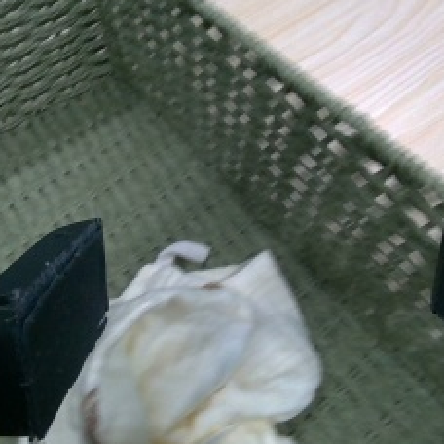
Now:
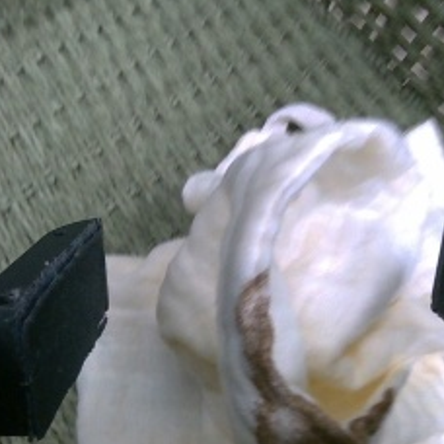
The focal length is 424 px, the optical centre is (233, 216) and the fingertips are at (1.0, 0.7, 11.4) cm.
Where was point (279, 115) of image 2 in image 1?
[166, 251]
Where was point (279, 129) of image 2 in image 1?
[167, 261]
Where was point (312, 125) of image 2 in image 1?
[190, 257]
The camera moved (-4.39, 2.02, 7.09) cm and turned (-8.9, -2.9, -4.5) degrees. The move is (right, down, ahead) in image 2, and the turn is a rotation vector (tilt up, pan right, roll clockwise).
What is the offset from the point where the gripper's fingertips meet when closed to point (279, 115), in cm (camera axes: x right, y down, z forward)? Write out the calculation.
Same point in image 1: (166, 251)
Lens distortion: small
Corrected for the turn = (166, 251) rotated by (8.9, 2.9, 4.5) degrees = (188, 181)
Disparity in x = 188 - 279 = -91 px
Pixels from centre = 188 - 233 = -45 px
Depth = (focal length × move right - pixels from centre × move ahead) / disparity = (424 × (-4.39) - (-45) × 7.09) / (-91) = (-1861.36 - (-319.05)) / (-91) = -1542.31 / (-91) = 16.9 cm
Right of the camera = (x - centre x) × depth / focal length = (279 - 233) × 16.9 / 424 = 1.8 cm
Down from the camera = (y - centre y) × depth / focal length = (115 - 216) × 16.9 / 424 = -4.0 cm
From the fingertips = (right, down, depth) - fingertips = (1.8, -4.0, 16.9) - (1.0, 0.7, 11.4) = (0.8, -4.7, 5.5) cm
Between the fingers? no
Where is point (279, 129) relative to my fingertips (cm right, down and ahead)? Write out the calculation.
Same point in image 1: (167, 261)
Lens distortion: small
Corrected for the turn = (167, 261) rotated by (8.9, 2.9, 4.5) degrees = (188, 191)
Disparity in x = 188 - 279 = -91 px
Pixels from centre = 188 - 233 = -45 px
Depth = (focal length × move right - pixels from centre × move ahead) / disparity = (424 × (-4.39) - (-45) × 7.09) / (-91) = (-1861.36 - (-319.05)) / (-91) = -1542.31 / (-91) = 16.9 cm
Right of the camera = (x - centre x) × depth / focal length = (279 - 233) × 16.9 / 424 = 1.8 cm
Down from the camera = (y - centre y) × depth / focal length = (129 - 216) × 16.9 / 424 = -3.5 cm
From the fingertips = (right, down, depth) - fingertips = (1.8, -3.5, 16.9) - (1.0, 0.7, 11.4) = (0.8, -4.2, 5.5) cm
Between the fingers? no
